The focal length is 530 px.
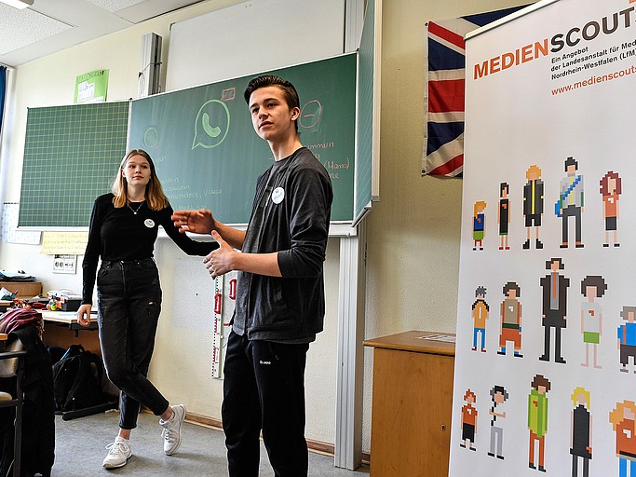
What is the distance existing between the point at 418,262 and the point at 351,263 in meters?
0.35

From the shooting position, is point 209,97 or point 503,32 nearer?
point 503,32

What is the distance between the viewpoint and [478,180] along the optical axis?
1.66 metres

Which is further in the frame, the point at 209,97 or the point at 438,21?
the point at 209,97

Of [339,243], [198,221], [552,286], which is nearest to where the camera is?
[552,286]

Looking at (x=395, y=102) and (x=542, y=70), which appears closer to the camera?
(x=542, y=70)

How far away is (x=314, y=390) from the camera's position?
3.03 metres

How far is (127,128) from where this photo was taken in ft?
12.8

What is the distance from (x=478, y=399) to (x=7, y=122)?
5295 mm

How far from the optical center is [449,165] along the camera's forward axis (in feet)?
8.12

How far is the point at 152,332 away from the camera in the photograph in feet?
8.71

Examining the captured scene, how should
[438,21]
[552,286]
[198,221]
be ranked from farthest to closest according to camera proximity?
[438,21] → [198,221] → [552,286]

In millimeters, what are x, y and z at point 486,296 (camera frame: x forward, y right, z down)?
(1589, 509, 176)

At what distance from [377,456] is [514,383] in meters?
0.80

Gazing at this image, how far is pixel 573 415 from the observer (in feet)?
4.42

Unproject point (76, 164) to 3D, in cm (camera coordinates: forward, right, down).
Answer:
(406, -185, -57)

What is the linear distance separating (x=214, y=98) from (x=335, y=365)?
1.85 meters

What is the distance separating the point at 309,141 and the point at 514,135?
60.2 inches

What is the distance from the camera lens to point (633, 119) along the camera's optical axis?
130 centimetres

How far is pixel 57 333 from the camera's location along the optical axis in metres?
4.22

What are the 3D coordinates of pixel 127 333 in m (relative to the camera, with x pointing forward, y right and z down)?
(2.60, -0.94, 0.46)

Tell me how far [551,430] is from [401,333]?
45.8 inches

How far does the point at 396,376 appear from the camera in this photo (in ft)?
6.74
